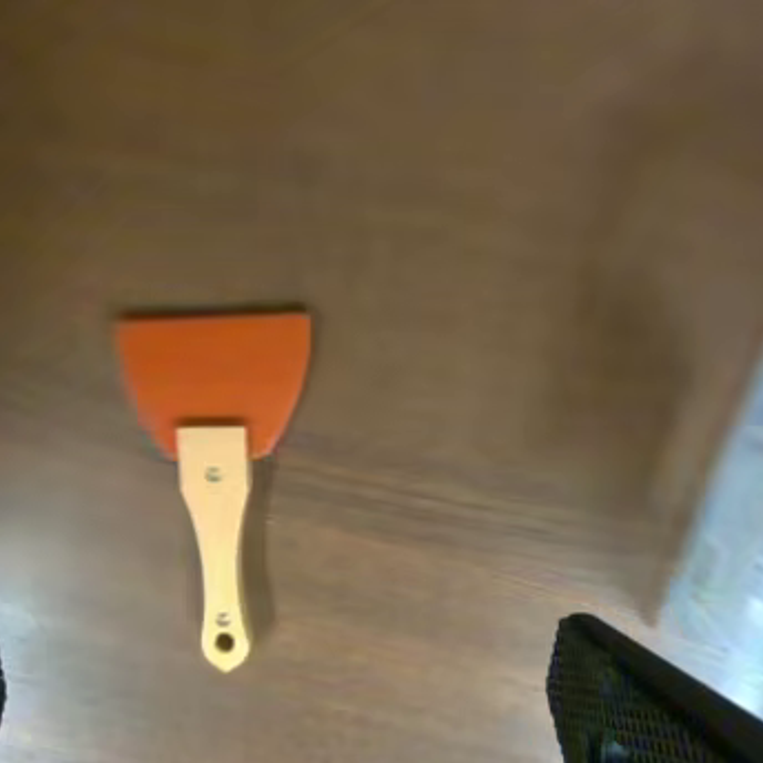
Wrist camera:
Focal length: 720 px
**Question:** In a horizontally flipped, selfie-style version of this photo, is the wooden handle on the right or left?
**Answer:** Right.

**Question:** Trimming one side off the image so that the wooden handle stays in, which side goes, the right or left?
**Answer:** Right.

